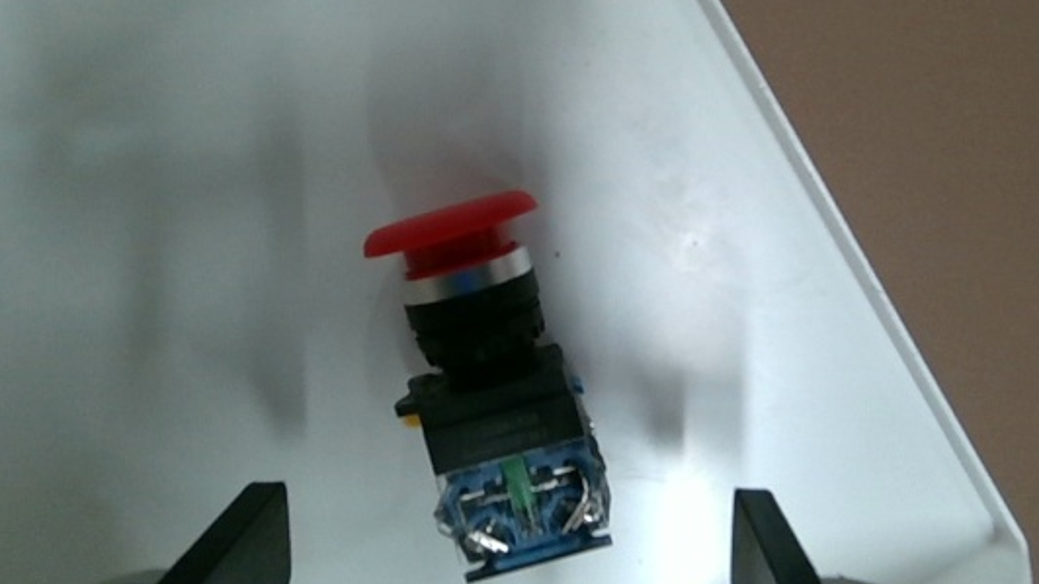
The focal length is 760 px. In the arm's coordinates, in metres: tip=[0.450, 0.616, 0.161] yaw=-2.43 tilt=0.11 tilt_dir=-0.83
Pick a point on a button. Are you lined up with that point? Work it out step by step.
Button: at (493, 383)
Spot straight below the gripper: (517, 506)
Error right in the image ≈ -0.004 m
Error up in the image ≈ 0.029 m
Image right, in the arm's axes = (cos(yaw), sin(yaw)) = (cos(-2.43), sin(-2.43)) = (-0.757, -0.653)
Image up, in the arm's axes = (-sin(yaw), cos(yaw)) = (0.653, -0.757)
Move = error right × image right + error up × image up = -0.004 × (-0.757, -0.653) + 0.029 × (0.653, -0.757) = (0.022, -0.019) m
Target = tip + move = (0.450, 0.616) + (0.022, -0.019) = (0.472, 0.597) m
Length of the move = √(0.022² + (-0.019)²) = 0.029 m
Lined up (within 0.02 m)? 0.029 ≥ 0.02, so no
